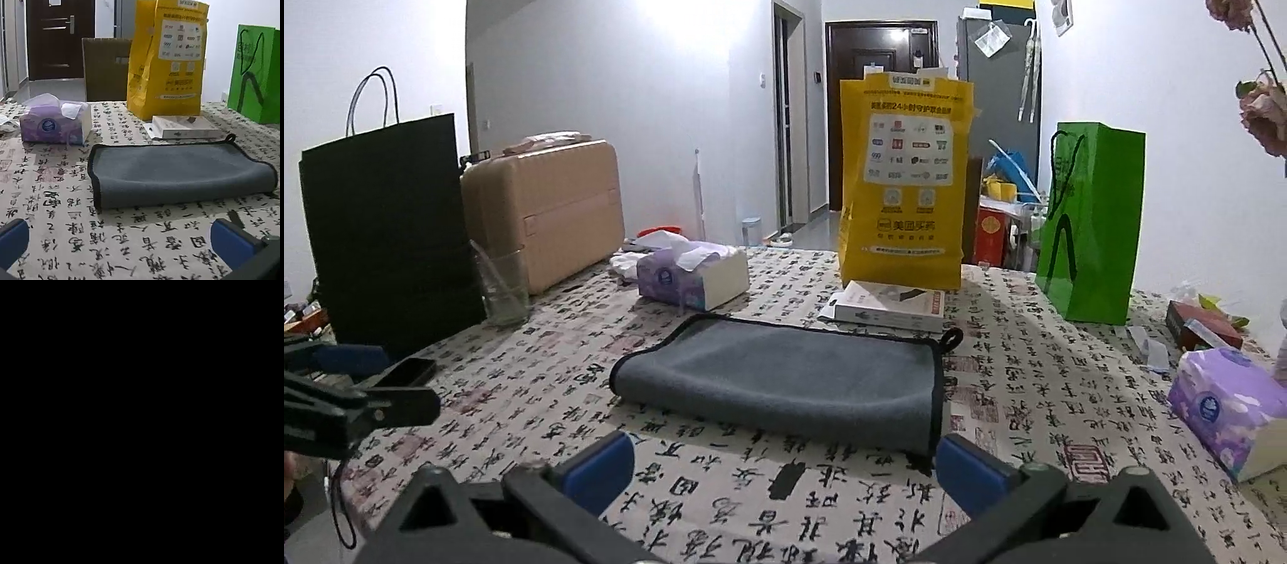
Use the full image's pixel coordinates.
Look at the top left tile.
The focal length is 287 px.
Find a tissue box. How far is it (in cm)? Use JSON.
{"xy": [55, 124], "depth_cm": 54.8}
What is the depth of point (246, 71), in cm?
74.9
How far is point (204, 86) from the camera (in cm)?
212.4
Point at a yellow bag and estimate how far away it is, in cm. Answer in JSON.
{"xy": [168, 57], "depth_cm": 63.2}
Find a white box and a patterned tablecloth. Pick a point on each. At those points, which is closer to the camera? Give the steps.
White box: pixel (185, 127), depth ≈ 60.4 cm
Patterned tablecloth: pixel (84, 263), depth ≈ 29.0 cm
Depths: 29.0 < 60.4
Closer: patterned tablecloth
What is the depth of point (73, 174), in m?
0.466
